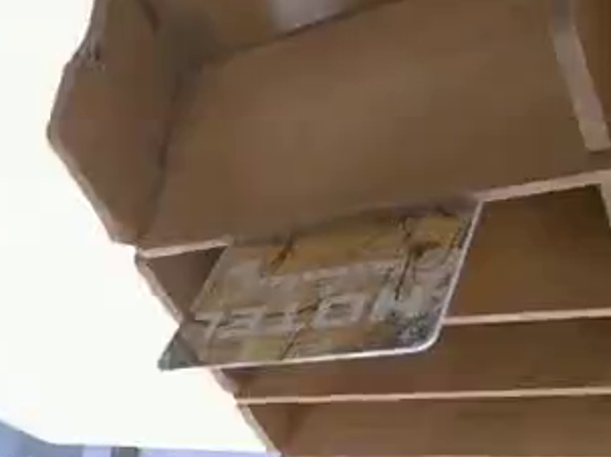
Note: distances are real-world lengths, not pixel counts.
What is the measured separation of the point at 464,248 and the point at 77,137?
8.3 cm

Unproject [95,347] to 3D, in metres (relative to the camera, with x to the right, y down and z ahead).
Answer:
(-0.123, 0.070, 0.498)

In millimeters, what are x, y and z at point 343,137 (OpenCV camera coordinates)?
(7, -17, 176)

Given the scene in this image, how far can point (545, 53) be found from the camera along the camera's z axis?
0.163 meters

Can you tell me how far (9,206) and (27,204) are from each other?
10 millimetres

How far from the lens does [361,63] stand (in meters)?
0.184

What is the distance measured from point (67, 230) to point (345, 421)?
0.188m

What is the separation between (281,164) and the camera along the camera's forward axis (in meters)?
0.181

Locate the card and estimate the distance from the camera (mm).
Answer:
(327, 286), 153 mm

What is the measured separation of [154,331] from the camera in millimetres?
463

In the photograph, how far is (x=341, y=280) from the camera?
15.3 cm

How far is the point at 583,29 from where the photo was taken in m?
0.139

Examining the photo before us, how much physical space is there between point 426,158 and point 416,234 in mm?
16

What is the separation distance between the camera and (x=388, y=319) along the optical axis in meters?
0.139

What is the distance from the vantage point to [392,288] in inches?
5.72
